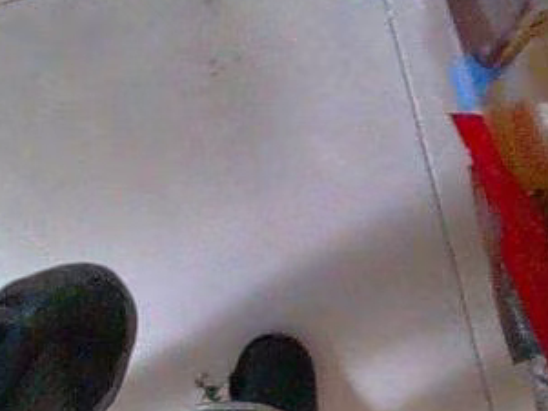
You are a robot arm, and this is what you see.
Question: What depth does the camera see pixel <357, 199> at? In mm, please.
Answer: approximately 633 mm

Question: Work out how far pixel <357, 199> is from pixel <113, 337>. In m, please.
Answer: approximately 0.544 m

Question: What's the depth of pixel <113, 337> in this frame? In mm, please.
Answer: approximately 98 mm

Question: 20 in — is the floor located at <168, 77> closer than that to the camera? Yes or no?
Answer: no

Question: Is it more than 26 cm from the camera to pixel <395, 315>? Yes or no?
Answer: yes

